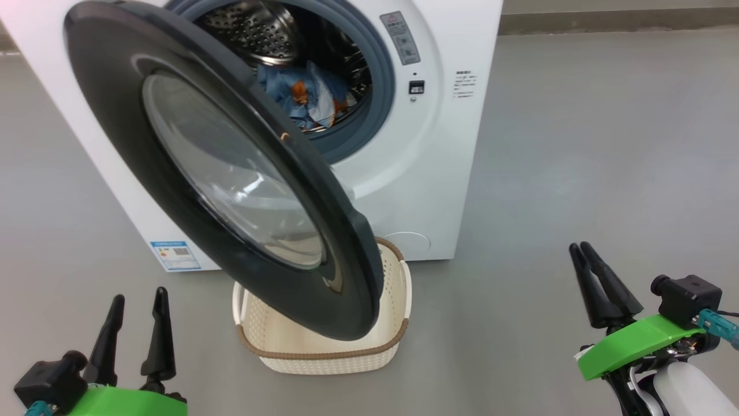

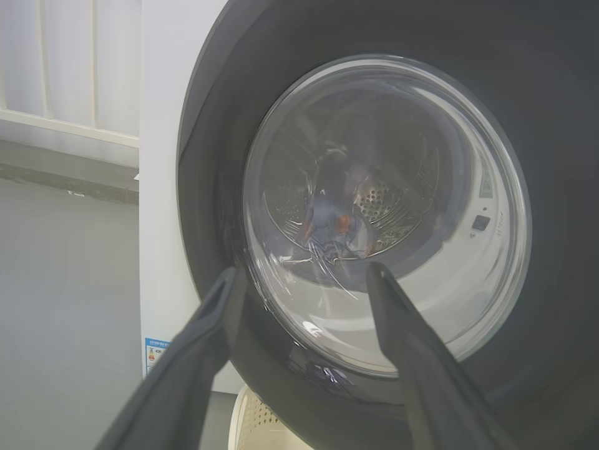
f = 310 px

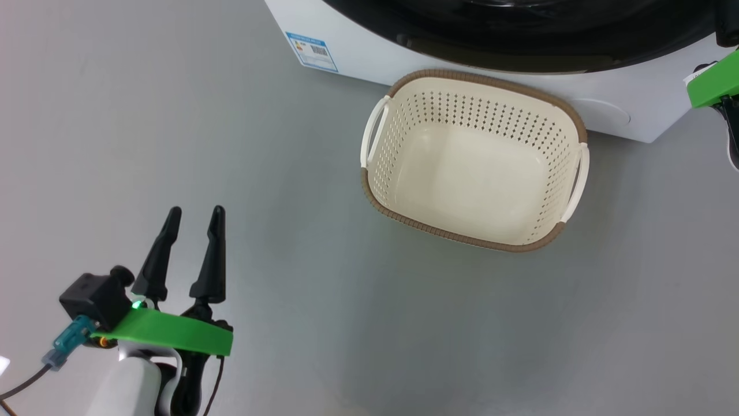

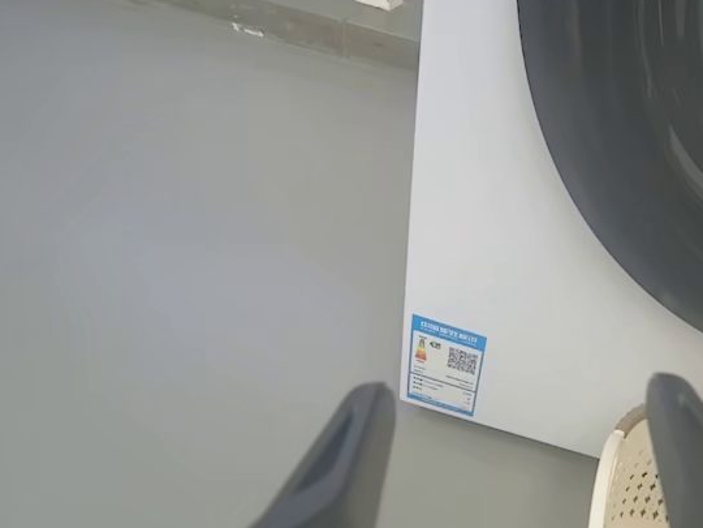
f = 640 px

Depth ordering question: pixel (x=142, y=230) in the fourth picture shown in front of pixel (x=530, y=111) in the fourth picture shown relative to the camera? Nope
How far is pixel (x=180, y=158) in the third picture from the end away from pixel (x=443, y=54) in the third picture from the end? Approximately 0.325 meters
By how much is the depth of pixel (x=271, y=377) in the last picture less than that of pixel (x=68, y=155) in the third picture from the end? 0.696 meters
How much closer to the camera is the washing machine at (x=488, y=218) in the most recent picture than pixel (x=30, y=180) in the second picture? 0.801 meters
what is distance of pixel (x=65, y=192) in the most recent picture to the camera Approximately 0.945 meters
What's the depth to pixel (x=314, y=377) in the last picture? Approximately 0.679 meters
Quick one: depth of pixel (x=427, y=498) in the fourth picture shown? Approximately 0.560 meters
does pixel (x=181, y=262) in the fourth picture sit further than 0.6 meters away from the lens Yep
